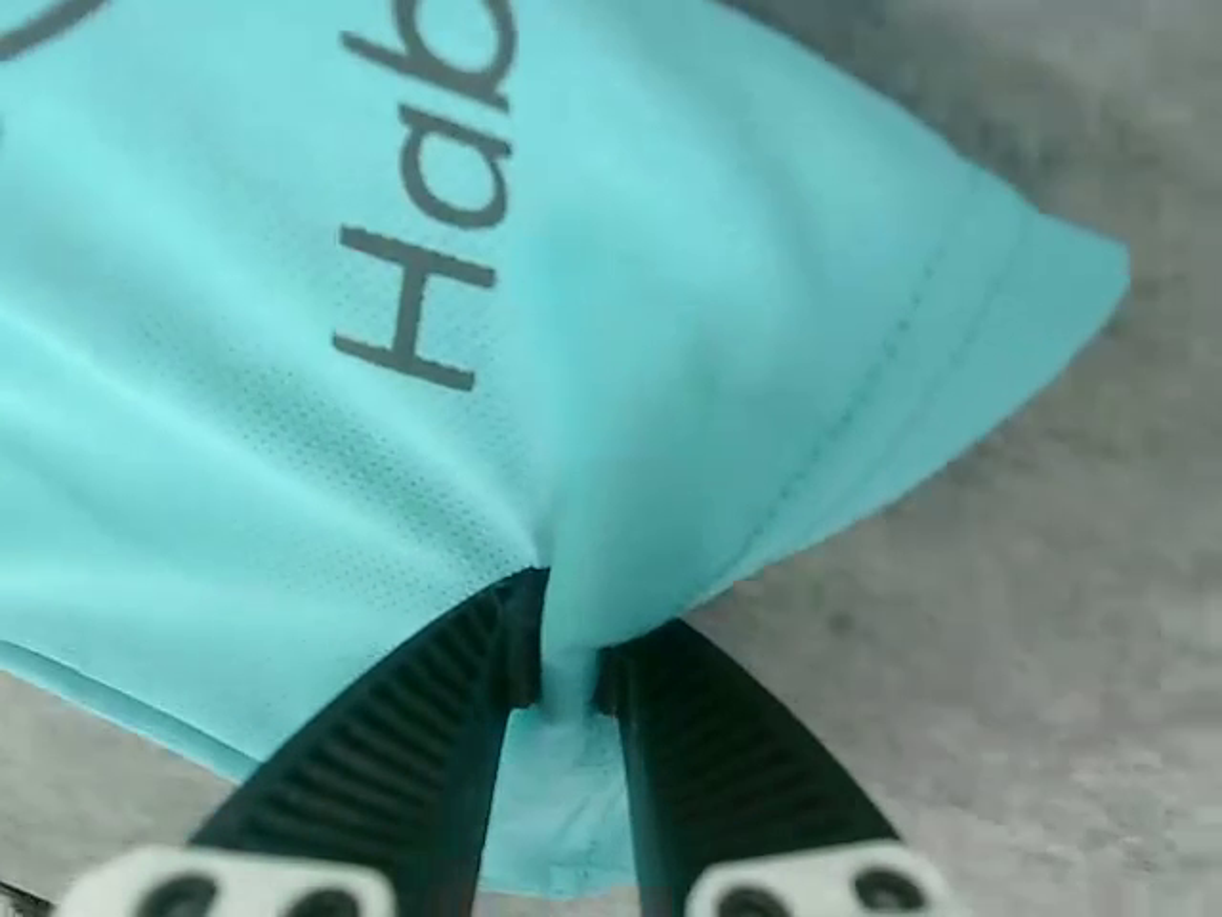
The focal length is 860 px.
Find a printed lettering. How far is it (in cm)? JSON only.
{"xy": [438, 203], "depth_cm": 11.1}
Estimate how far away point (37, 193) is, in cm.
11.6
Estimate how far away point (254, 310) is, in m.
0.121
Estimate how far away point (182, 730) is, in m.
0.168
